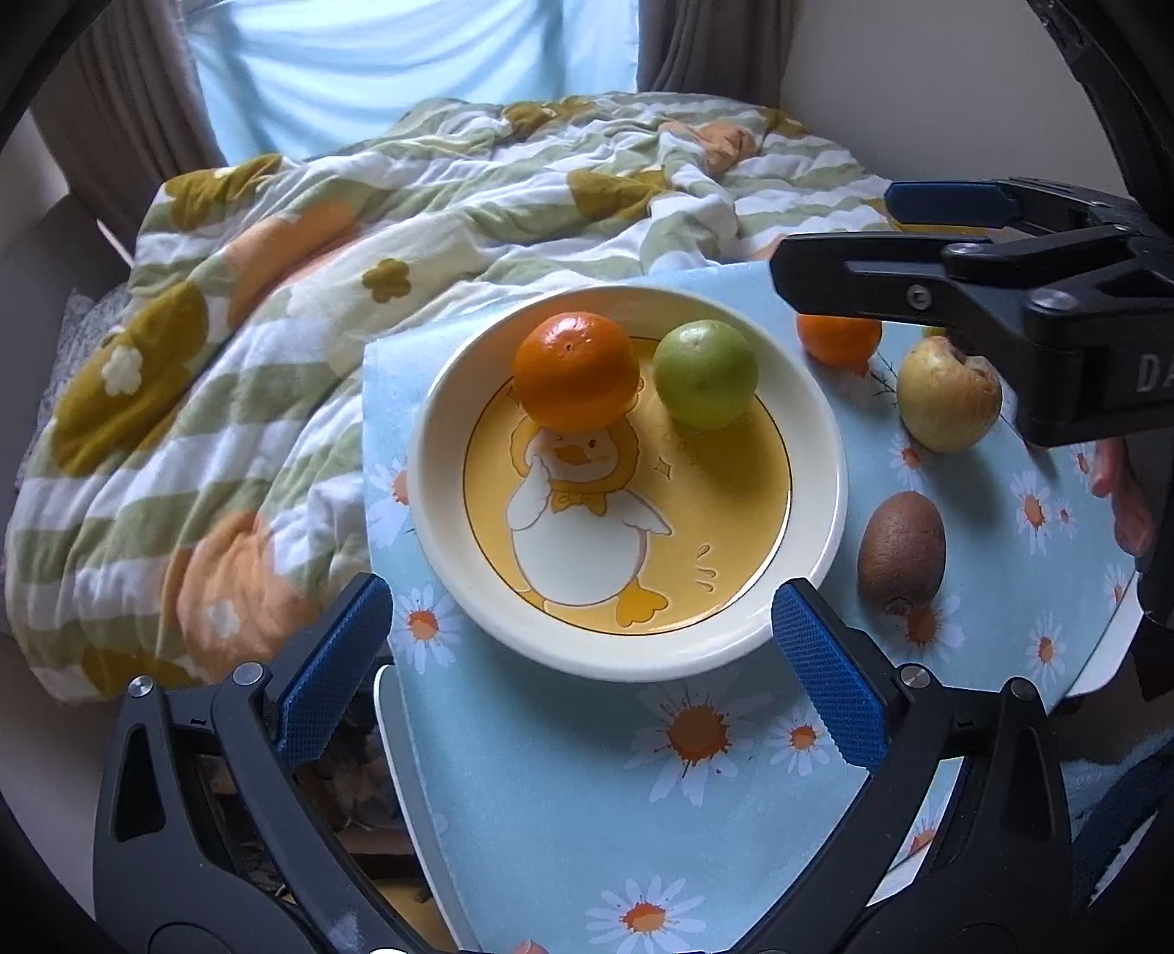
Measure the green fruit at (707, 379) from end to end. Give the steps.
True size ≈ 5.1 cm
Edges: (689, 324), (723, 427)
Size in pixels = √((723 − 689)² + (427 − 324)²) = 108 px
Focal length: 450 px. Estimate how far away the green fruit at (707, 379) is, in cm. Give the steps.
Distance from the camera = focal length × true size ÷ size in pixels = 450 × 5.1 ÷ 108 = 21.2 cm
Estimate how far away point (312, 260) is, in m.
0.55
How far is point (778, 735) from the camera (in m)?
0.16
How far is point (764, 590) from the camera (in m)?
0.18
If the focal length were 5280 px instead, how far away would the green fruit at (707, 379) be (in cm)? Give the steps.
Distance from the camera = focal length × true size ÷ size in pixels = 5280 × 5.1 ÷ 108 = 249.3 cm
